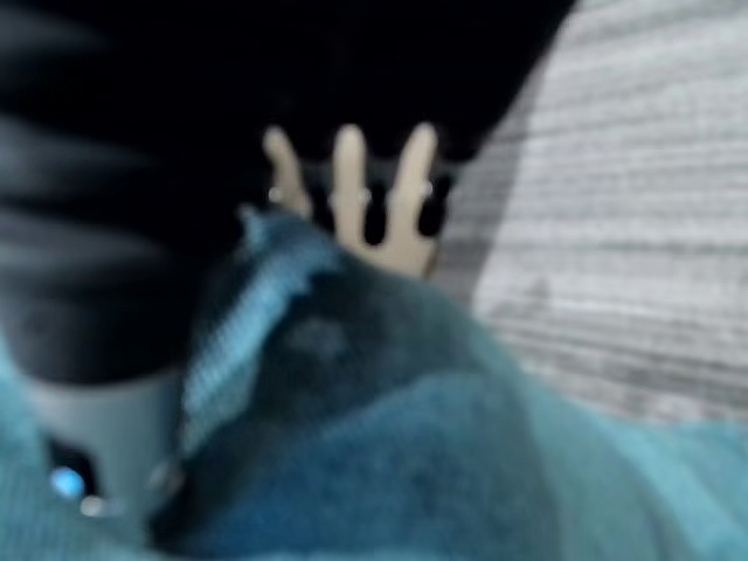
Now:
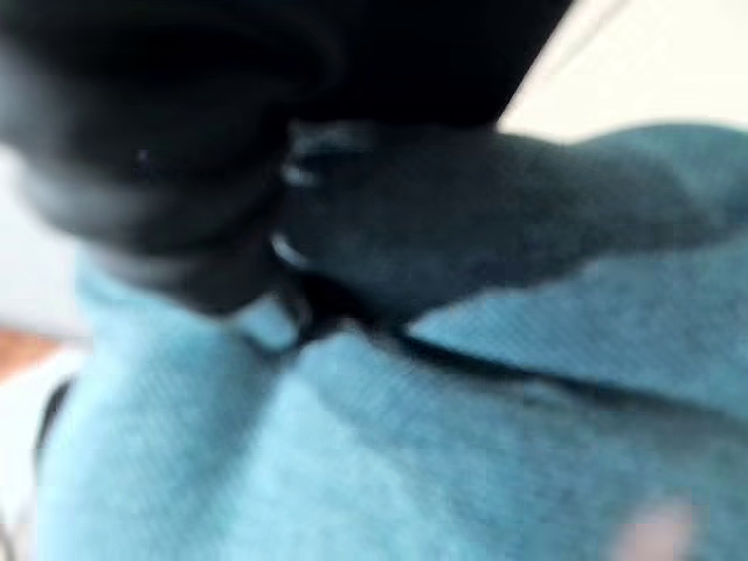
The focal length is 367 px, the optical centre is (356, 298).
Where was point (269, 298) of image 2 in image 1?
moved
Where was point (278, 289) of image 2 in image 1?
moved
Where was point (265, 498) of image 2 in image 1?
out of view
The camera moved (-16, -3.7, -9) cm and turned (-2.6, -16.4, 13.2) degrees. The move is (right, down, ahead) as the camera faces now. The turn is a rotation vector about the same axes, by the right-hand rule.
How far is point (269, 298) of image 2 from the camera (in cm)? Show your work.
Match in image 1: it moved, so can't triangulate
Depth ≈ 8.1 cm
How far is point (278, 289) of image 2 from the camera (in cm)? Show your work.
Match in image 1: it moved, so can't triangulate
Depth ≈ 8.1 cm
